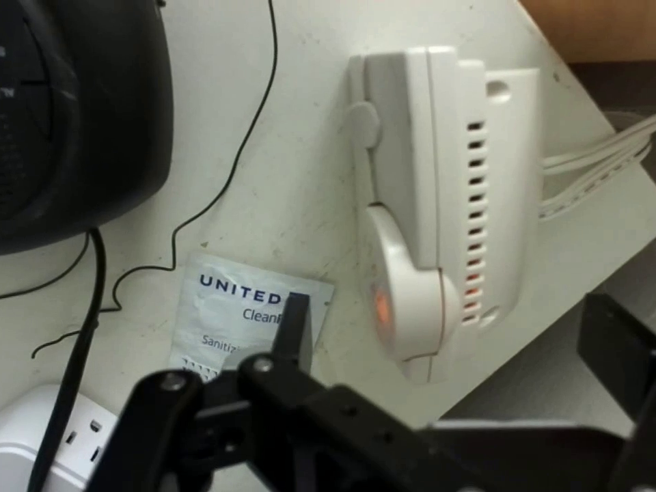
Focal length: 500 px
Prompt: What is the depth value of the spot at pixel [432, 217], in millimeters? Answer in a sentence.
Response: In this image, the depth of the spot at pixel [432, 217] is roughly 144 millimeters.

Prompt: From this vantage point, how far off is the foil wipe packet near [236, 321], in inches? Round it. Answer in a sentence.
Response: In this image, the depth of the foil wipe packet near [236, 321] is roughly 9 inches.

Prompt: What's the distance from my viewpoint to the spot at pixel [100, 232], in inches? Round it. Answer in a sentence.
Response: The z-distance from the camera to the spot at pixel [100, 232] is 8 inches.

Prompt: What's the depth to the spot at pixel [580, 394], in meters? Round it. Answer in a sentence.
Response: The spot at pixel [580, 394] has a depth from the camera of 0.25 meters.

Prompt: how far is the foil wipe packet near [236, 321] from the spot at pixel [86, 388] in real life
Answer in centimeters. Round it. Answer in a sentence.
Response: The vector from the spot at pixel [86, 388] to the foil wipe packet near [236, 321] has a length of 8 centimeters.

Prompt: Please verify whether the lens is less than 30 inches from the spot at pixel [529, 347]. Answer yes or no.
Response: Yes.

